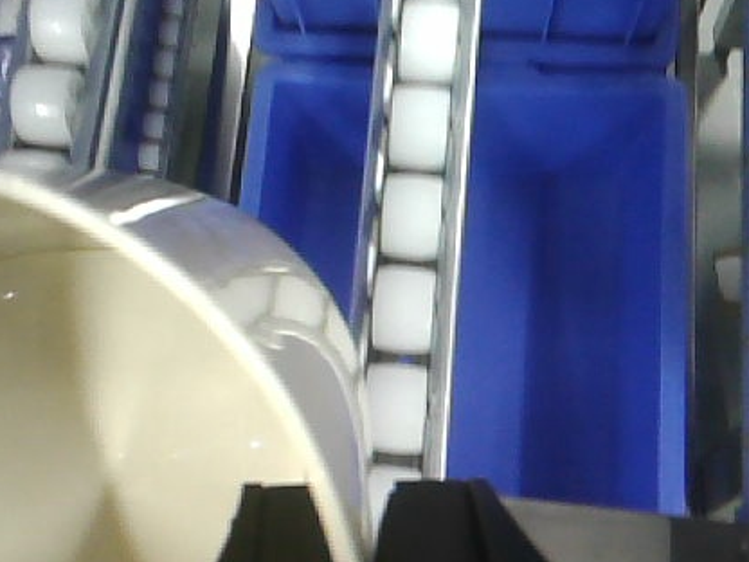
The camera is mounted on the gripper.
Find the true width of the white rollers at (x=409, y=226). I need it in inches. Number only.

0.9

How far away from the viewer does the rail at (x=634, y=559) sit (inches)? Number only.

13.1

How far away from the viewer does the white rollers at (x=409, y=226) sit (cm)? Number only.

33.6

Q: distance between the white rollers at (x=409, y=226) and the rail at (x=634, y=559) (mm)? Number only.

149

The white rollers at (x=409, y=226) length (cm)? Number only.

3.2

